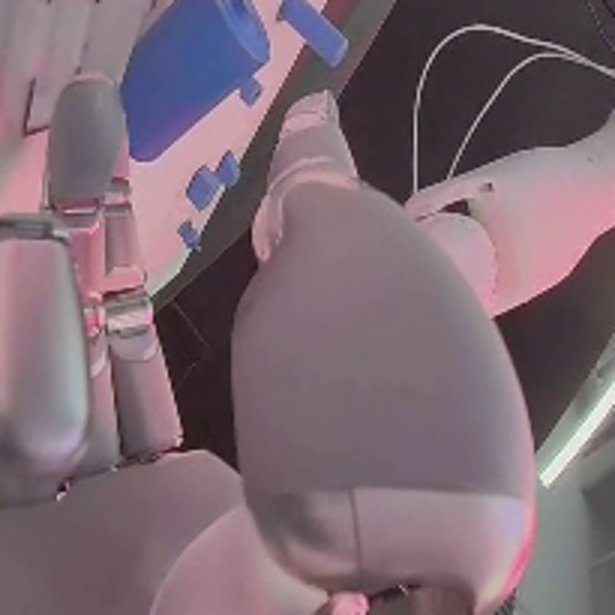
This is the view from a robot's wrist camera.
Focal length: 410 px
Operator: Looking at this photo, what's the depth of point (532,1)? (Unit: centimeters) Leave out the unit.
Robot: 58.9
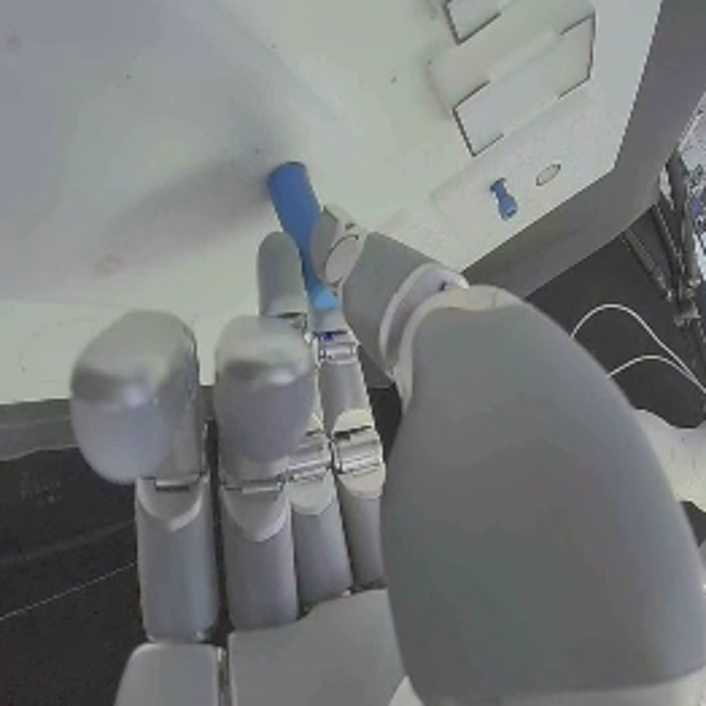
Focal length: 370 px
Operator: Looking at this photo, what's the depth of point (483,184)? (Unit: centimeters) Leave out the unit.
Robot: 21.7
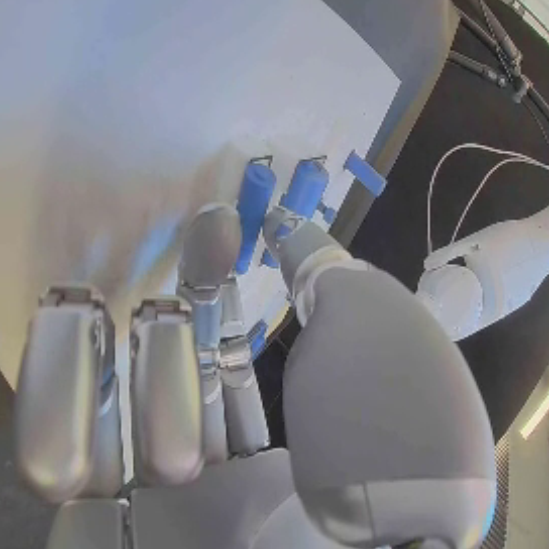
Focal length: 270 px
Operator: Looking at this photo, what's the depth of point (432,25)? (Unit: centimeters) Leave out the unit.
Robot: 26.7
